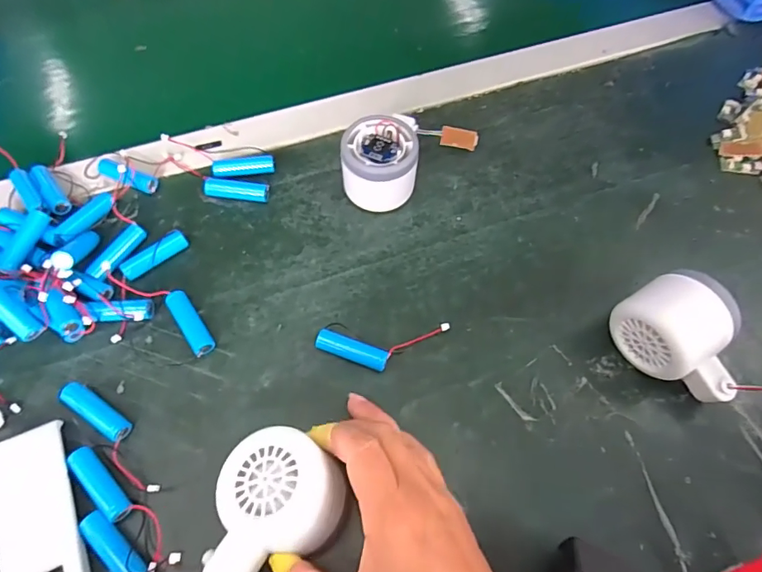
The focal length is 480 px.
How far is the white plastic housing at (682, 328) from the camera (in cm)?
31.7
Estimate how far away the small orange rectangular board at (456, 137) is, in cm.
41.6
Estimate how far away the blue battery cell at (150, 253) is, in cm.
36.9
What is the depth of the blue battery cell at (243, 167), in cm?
40.9
